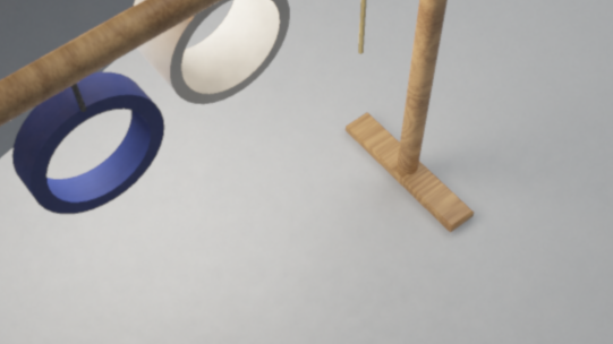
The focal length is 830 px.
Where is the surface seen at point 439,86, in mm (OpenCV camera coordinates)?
(144, -93, 922)

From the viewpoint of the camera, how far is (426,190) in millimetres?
832

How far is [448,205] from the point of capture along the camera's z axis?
2.698ft

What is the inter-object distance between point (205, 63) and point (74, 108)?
12.1cm

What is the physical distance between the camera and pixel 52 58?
0.442m

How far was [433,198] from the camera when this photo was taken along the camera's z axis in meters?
0.827

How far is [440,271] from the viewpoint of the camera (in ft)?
2.610

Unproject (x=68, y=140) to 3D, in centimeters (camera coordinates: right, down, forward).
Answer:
(-26.0, -3.5, 89.0)

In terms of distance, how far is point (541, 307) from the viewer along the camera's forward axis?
77.3cm

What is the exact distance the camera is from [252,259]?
805mm

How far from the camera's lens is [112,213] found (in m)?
0.837

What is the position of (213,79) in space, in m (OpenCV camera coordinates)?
(-0.064, -0.063, 0.568)

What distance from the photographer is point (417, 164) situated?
83.5cm
